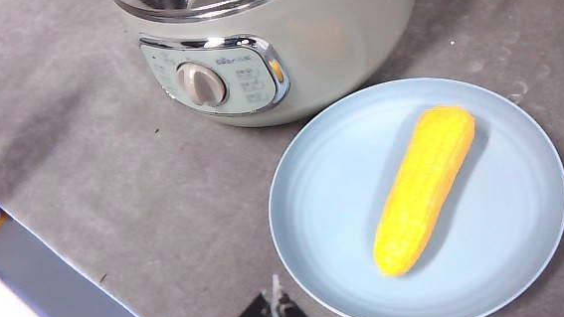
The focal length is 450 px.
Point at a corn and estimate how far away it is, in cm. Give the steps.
Location: (446, 128)
Edge pixels: (384, 273), (455, 106)
Span in the image = √((455 - 384)² + (273 - 106)²) = 181 px
Physical span ≈ 13.0 cm
Distance = focal length × physical span / span in the image = 450 × 13.0 / 181 = 32.3 cm
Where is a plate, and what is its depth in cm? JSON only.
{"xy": [500, 223], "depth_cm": 30.8}
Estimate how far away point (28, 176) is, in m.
0.49
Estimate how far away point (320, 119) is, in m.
0.37
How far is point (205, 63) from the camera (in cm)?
32.4
